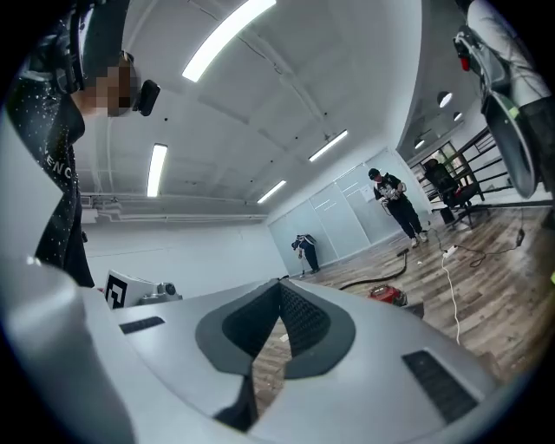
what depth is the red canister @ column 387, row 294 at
Along the camera's viewing axis, the red canister @ column 387, row 294 is 65.3 centimetres out.
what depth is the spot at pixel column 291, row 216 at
Along the camera's viewing axis, the spot at pixel column 291, row 216 is 524.3 centimetres out.
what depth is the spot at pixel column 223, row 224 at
Along the camera's viewing axis, the spot at pixel column 223, row 224 is 454.2 centimetres out.
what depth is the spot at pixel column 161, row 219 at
Along the camera's viewing axis, the spot at pixel column 161, row 219 is 261.3 centimetres out.
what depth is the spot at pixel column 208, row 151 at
Along the camera's viewing axis, the spot at pixel column 208, row 151 is 290.0 centimetres out.
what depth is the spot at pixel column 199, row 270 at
Along the camera's viewing axis, the spot at pixel column 199, row 270 is 319.5 centimetres out.
